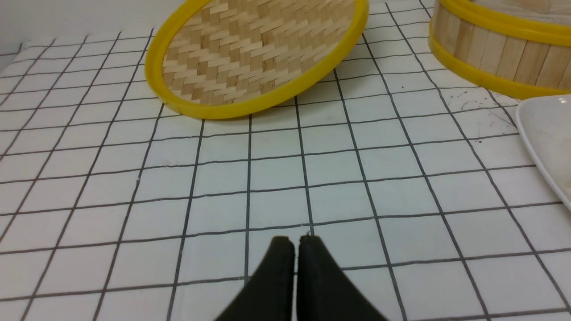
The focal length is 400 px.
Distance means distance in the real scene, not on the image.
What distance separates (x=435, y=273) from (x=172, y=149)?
246mm

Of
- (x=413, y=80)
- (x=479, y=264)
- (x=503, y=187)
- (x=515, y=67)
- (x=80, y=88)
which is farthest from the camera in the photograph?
(x=80, y=88)

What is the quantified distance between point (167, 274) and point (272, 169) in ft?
0.40

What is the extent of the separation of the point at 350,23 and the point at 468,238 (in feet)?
0.79

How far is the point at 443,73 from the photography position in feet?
1.42

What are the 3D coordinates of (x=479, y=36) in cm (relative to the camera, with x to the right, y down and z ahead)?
(18.3, -12.3, 38.5)

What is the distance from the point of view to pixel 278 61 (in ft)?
1.43

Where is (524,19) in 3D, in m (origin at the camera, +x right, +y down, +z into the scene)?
(0.206, -0.127, 0.351)

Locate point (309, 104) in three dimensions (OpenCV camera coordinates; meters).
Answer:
(0.023, -0.062, 0.410)

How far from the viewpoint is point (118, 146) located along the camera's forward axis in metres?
0.38

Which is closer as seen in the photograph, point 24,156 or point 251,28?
point 24,156

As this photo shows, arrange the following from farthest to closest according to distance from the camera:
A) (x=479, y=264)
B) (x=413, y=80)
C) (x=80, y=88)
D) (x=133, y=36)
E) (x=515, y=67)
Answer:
1. (x=133, y=36)
2. (x=80, y=88)
3. (x=413, y=80)
4. (x=515, y=67)
5. (x=479, y=264)

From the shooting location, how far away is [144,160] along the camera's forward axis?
364mm

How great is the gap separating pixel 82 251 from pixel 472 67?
387mm

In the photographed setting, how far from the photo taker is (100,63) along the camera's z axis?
510 mm

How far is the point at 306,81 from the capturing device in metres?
0.37

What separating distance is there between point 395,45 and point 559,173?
24.7 centimetres

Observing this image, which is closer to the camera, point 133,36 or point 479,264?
point 479,264

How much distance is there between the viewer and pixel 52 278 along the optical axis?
0.28 meters

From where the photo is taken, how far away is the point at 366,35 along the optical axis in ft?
1.68

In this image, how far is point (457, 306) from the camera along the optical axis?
0.799 feet

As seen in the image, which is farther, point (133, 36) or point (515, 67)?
point (133, 36)

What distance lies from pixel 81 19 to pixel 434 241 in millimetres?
548
